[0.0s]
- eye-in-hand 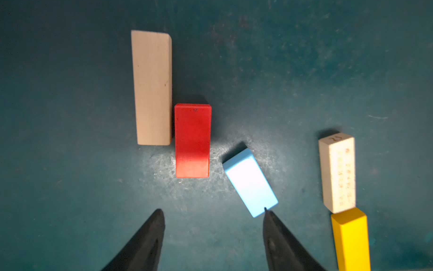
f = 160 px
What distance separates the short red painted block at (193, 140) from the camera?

0.118 m

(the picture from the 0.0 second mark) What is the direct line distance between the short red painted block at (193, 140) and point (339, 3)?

0.149 m

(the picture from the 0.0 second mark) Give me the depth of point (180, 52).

0.119 m

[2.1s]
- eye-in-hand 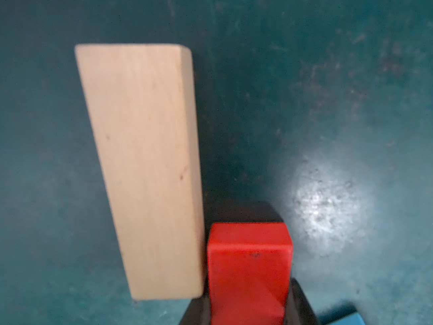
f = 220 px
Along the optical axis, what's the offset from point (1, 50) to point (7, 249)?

0.023 m

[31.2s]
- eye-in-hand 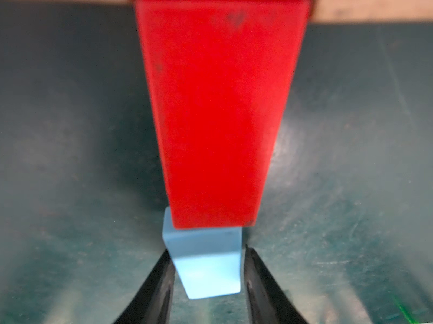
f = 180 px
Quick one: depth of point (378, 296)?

0.158 m

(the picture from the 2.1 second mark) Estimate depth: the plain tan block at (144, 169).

0.064 m

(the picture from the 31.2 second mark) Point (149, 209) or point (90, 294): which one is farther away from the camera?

point (90, 294)

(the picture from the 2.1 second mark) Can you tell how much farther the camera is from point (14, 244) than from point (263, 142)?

0.023 m

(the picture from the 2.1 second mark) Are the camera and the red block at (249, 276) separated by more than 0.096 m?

nope

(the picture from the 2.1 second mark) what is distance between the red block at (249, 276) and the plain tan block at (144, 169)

0.046 m

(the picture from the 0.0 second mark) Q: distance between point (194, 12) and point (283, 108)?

0.100 m

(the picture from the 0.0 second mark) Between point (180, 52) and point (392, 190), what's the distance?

0.255 m

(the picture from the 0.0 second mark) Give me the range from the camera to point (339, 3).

0.121 m

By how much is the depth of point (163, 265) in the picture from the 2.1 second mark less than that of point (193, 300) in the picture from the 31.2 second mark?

0.059 m

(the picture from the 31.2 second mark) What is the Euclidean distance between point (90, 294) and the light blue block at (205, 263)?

0.089 m

